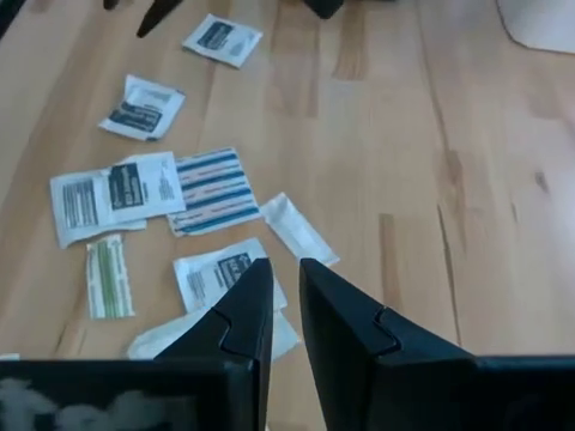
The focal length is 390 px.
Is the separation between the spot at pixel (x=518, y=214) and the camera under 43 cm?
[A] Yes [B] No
A

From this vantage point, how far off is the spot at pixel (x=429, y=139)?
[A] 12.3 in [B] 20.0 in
A

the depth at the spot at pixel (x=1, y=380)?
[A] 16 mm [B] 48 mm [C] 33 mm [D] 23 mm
C

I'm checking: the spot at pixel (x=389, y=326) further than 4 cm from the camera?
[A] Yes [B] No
A

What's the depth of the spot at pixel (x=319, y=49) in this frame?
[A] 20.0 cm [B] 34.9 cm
B

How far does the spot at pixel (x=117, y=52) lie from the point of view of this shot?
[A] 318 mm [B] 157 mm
A

